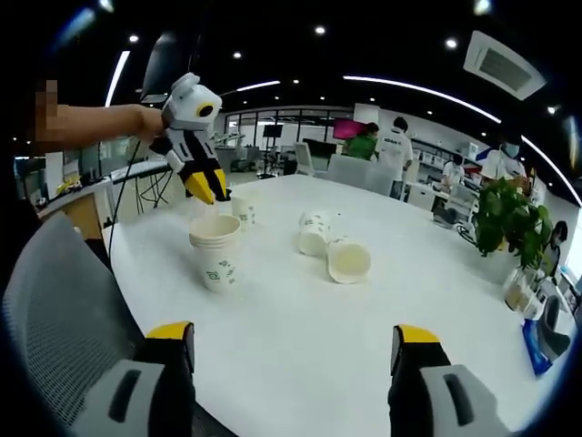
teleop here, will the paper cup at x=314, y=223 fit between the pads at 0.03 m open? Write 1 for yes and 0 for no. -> 0
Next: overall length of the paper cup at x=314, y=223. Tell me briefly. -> My estimate is 0.089 m.
